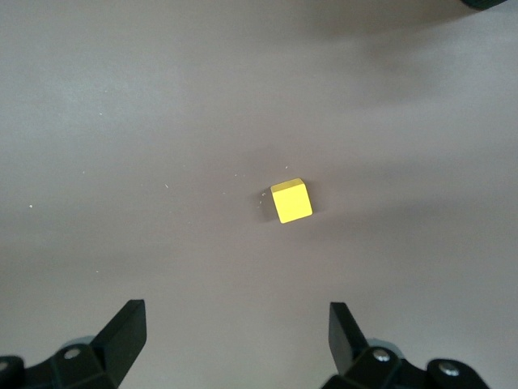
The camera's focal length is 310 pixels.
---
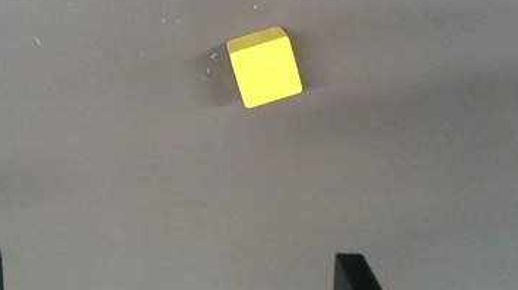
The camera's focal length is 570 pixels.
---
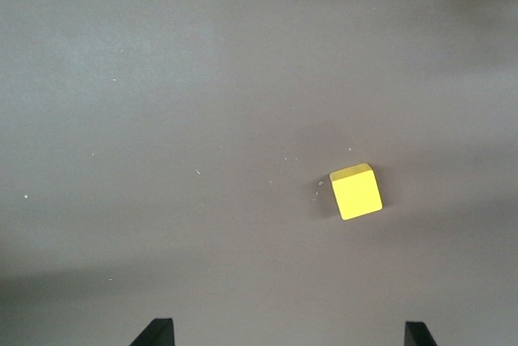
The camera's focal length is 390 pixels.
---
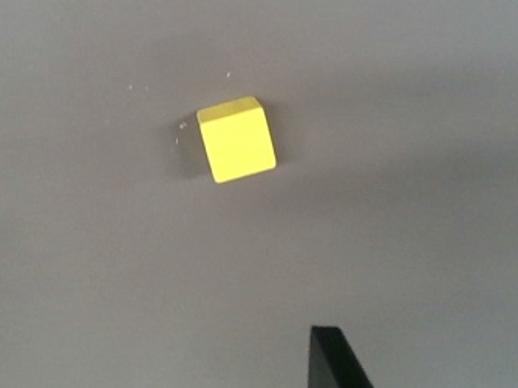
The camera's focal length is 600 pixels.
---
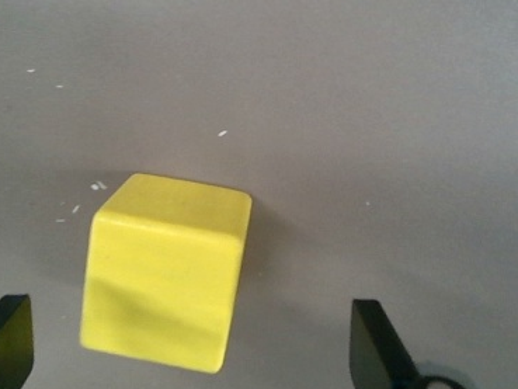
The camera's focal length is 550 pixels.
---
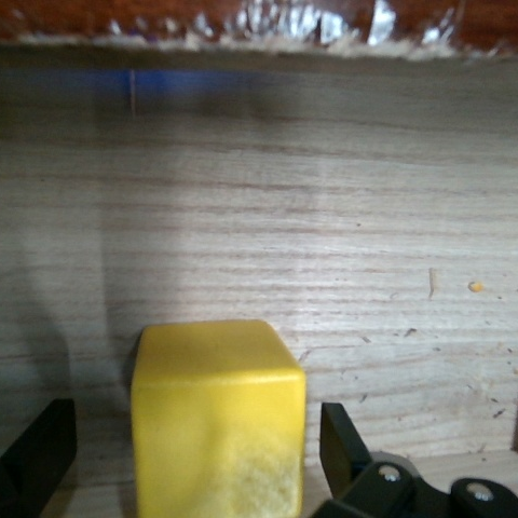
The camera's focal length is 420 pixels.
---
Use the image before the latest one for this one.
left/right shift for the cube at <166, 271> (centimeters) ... left: 1
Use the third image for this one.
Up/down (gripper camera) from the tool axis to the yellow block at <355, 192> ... up
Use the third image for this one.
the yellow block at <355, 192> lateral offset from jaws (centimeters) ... right: 6
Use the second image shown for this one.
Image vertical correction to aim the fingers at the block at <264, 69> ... up
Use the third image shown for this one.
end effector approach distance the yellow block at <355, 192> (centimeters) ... 29
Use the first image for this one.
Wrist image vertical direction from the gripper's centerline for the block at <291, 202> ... up
